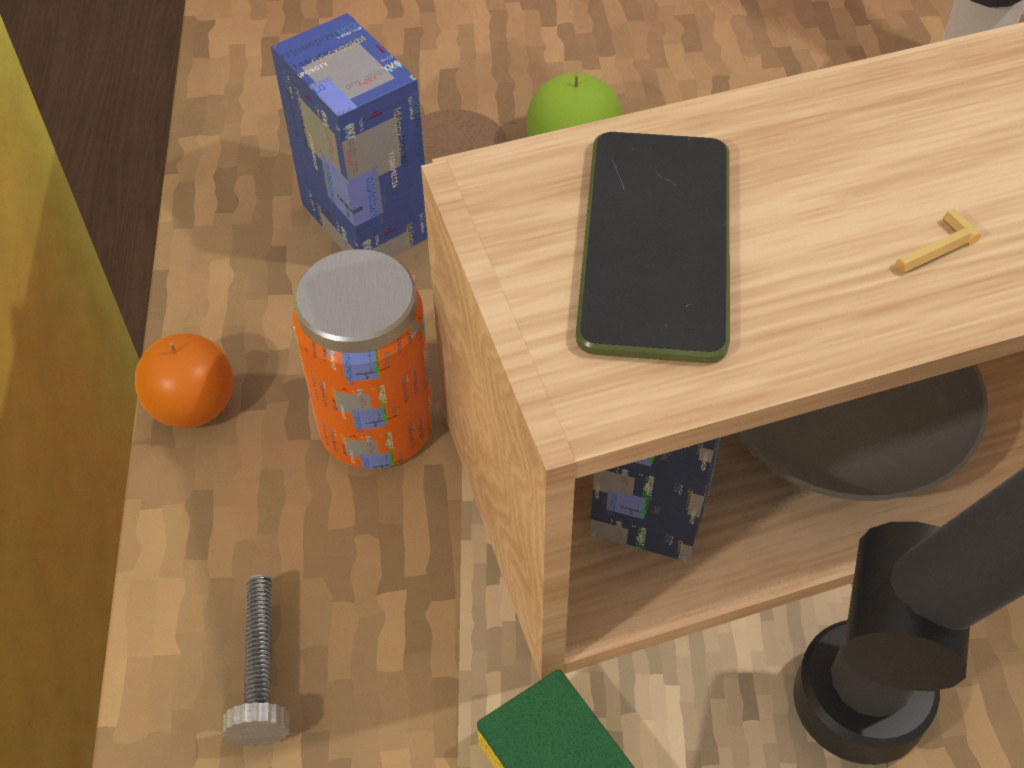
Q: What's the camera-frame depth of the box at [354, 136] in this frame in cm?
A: 86.8 cm
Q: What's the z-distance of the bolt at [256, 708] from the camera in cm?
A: 72.1 cm
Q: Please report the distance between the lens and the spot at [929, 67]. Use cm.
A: 74.6 cm
